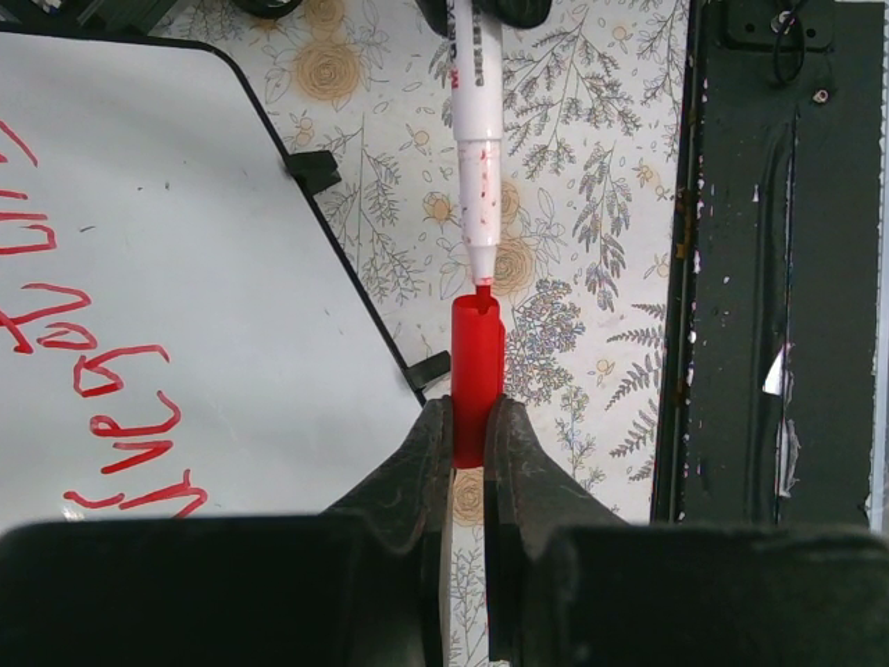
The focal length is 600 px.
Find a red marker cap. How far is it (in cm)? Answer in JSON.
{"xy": [478, 330], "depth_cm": 13.5}
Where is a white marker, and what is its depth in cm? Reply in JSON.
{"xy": [478, 121], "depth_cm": 11.5}
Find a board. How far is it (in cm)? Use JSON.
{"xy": [152, 374], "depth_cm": 25.9}
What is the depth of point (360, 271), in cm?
38.5
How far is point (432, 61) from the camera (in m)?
0.39
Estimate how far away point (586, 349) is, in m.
0.38
